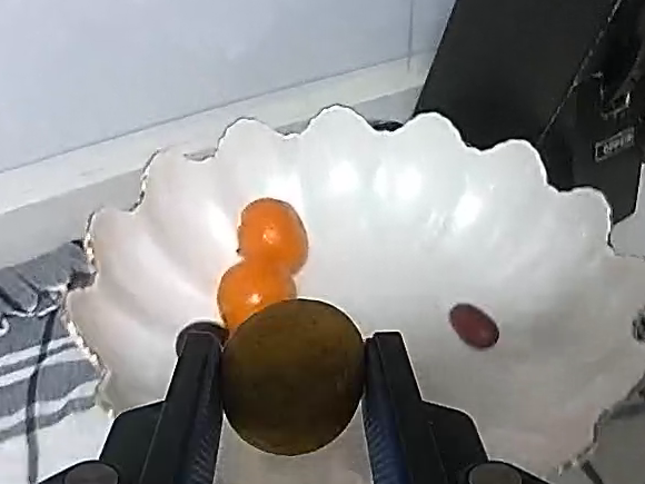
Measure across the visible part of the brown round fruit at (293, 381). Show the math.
Real size ≈ 2.7 cm
Edges: (293, 299), (293, 454)
Size in pixels = 454 - 299 = 155 px
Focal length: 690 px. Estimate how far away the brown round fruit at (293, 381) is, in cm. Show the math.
Depth = focal length * real size / size in pixels = 690 * 2.7 / 155 = 12.0 cm
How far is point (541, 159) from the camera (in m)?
0.39
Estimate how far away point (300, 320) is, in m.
0.12
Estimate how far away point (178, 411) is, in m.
0.09
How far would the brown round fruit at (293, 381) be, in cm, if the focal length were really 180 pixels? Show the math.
Depth = focal length * real size / size in pixels = 180 * 2.7 / 155 = 3.1 cm
